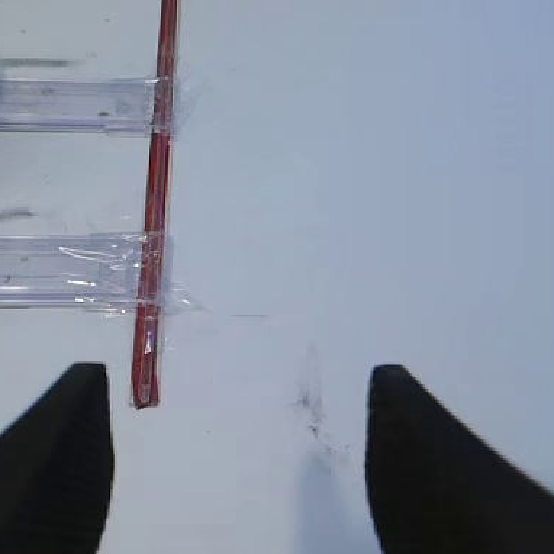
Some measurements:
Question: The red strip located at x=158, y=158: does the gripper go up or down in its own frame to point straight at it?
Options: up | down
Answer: down

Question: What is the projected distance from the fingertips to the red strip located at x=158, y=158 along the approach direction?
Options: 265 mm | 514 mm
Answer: 265 mm

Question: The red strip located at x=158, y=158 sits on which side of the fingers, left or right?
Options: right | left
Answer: left

